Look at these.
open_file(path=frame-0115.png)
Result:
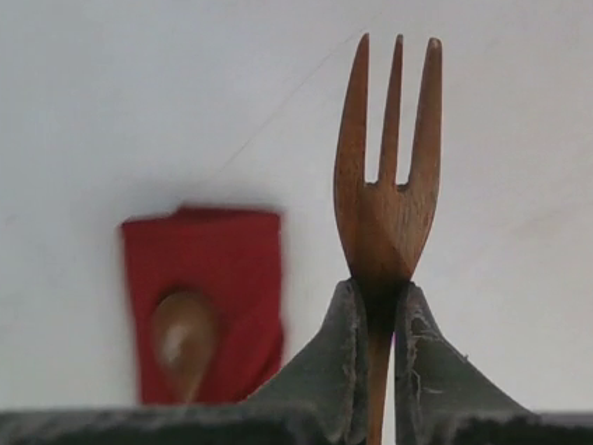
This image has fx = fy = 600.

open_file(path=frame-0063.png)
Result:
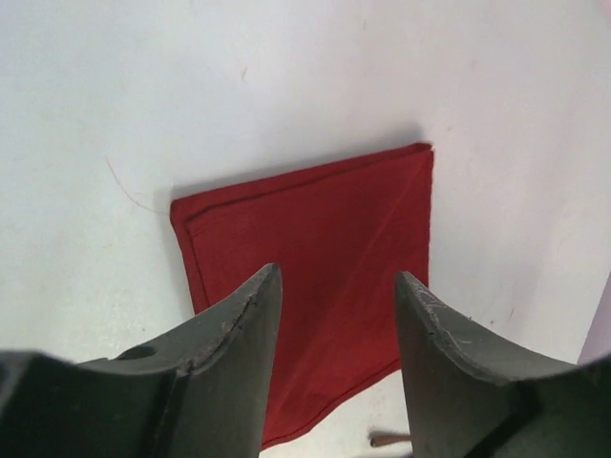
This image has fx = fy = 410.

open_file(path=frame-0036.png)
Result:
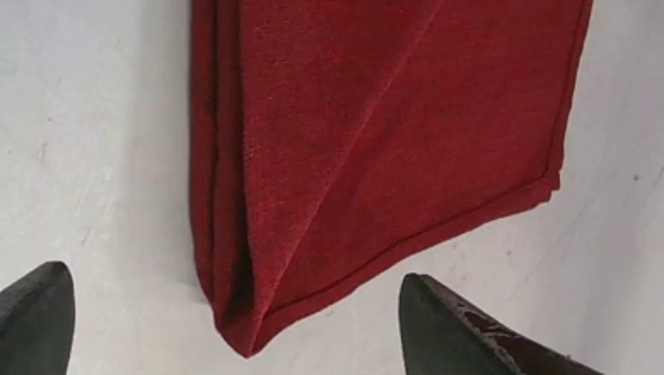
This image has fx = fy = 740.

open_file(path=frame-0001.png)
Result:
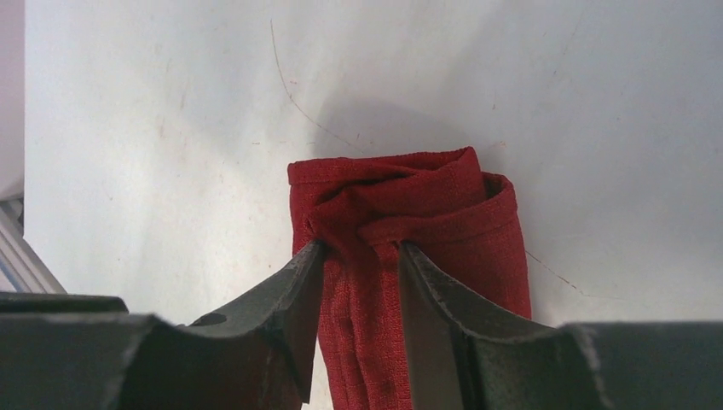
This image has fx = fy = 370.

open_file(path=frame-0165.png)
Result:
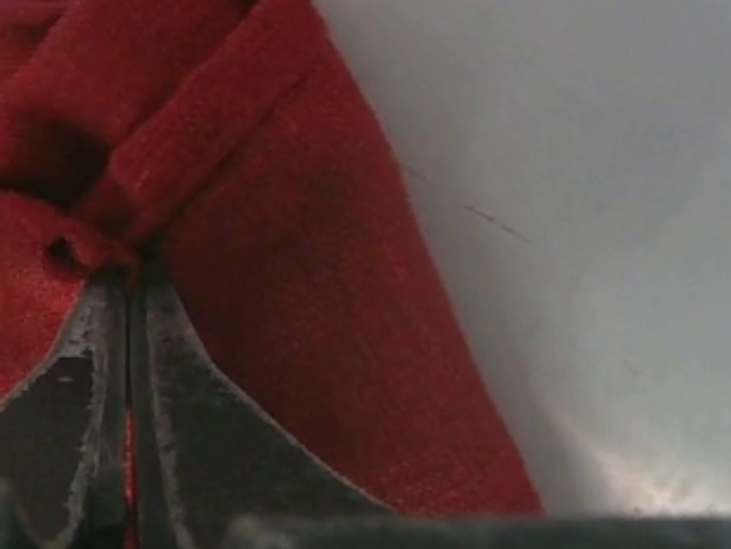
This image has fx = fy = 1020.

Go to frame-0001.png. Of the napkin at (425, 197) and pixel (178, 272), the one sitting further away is pixel (178, 272).
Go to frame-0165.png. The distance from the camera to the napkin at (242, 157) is 13 cm.
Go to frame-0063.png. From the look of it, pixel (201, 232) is 30 cm from the camera.
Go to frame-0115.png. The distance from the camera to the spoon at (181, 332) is 34 cm.
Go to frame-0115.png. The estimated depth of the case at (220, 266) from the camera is 34 cm.
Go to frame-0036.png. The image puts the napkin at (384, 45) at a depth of 27 cm.
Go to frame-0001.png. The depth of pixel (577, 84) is 12 cm.
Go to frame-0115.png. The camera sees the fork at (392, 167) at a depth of 13 cm.
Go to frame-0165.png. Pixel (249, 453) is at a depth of 9 cm.
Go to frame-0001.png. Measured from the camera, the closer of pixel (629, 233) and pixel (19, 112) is pixel (629, 233).
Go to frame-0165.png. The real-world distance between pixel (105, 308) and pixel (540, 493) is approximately 6 cm.
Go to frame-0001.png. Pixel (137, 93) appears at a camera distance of 23 cm.
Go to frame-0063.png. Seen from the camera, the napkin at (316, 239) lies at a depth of 35 cm.
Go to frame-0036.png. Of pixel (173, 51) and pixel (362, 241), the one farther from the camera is pixel (362, 241).
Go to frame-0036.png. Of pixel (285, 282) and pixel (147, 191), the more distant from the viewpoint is pixel (285, 282).
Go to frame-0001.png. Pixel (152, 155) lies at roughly 24 cm from the camera.
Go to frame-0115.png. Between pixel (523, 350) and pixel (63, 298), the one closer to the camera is pixel (523, 350).
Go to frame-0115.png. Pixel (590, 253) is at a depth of 30 cm.
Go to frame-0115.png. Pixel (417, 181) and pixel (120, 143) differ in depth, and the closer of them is pixel (417, 181).
